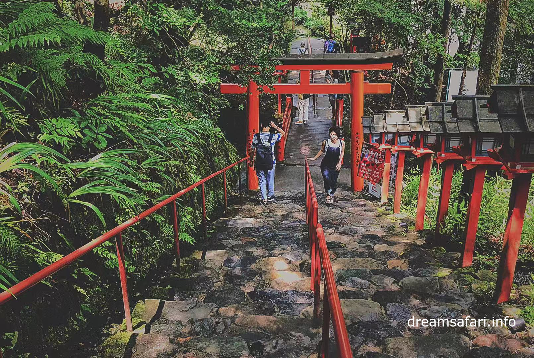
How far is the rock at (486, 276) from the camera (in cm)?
435.5
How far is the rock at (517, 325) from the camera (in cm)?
321.3
